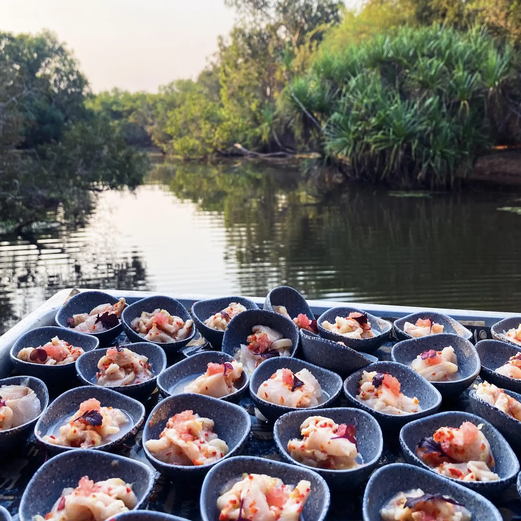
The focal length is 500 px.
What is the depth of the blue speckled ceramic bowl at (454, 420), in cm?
43.0
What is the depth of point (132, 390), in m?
0.58
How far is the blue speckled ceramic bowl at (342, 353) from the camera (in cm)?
55.7
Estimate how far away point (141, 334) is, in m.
0.73
